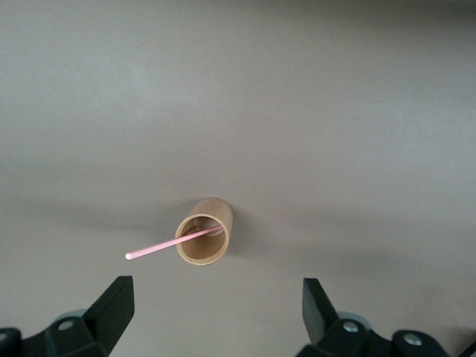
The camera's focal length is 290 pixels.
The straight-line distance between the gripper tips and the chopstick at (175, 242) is 11 inches.
